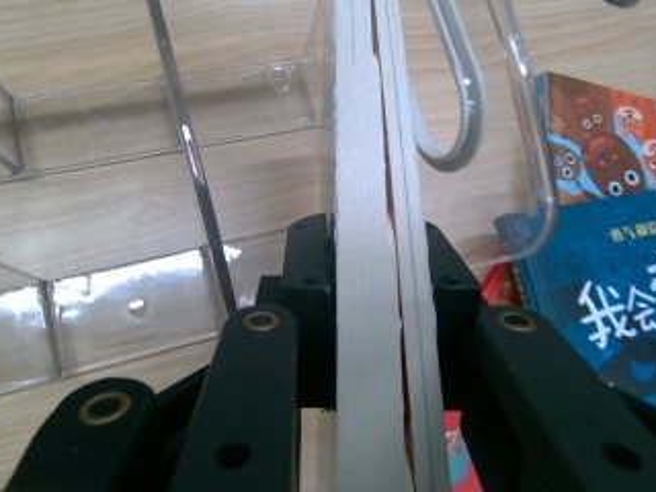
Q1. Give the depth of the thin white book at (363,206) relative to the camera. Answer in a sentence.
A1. From where the picture was taken, the thin white book at (363,206) is about 8.4 cm away.

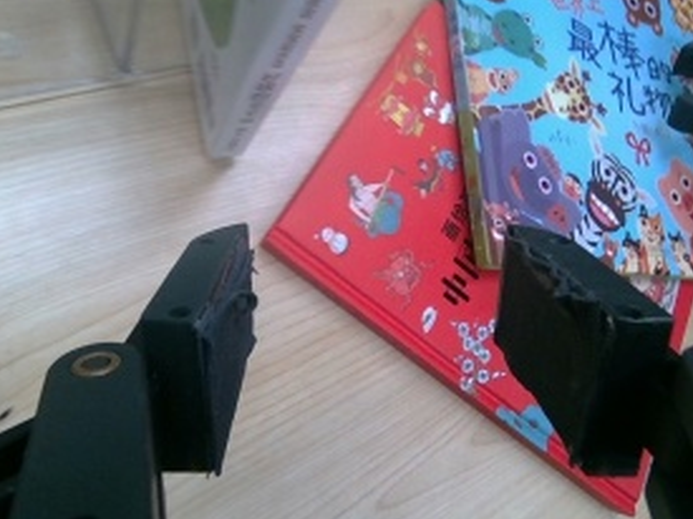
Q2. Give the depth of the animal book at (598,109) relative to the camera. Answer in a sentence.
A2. From where the picture was taken, the animal book at (598,109) is about 33.3 cm away.

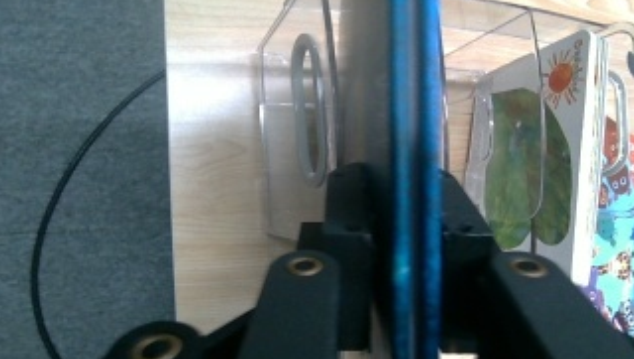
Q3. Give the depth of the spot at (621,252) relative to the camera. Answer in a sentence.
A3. From where the picture was taken, the spot at (621,252) is about 45.2 cm away.

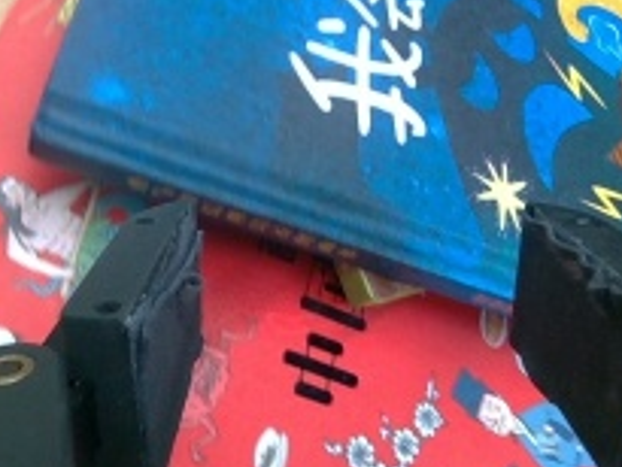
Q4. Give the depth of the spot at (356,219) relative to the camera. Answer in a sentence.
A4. From where the picture was taken, the spot at (356,219) is about 13.5 cm away.

